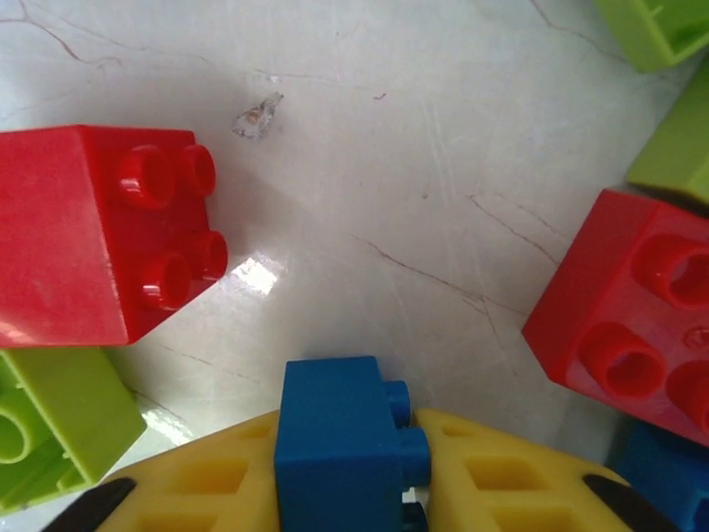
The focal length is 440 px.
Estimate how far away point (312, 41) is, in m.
0.078
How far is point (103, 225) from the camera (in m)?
0.060
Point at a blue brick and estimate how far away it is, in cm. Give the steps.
Position in the image: (332, 432)
Edges: (276, 443), (427, 443)
Apparent span = 427 − 276 = 151 px
True span ≈ 2.5 cm
Depth = focal length × true span ÷ apparent span = 440 × 2.5 ÷ 151 = 7.3 cm
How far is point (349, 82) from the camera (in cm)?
7.9
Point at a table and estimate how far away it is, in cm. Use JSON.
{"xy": [366, 166], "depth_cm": 8.3}
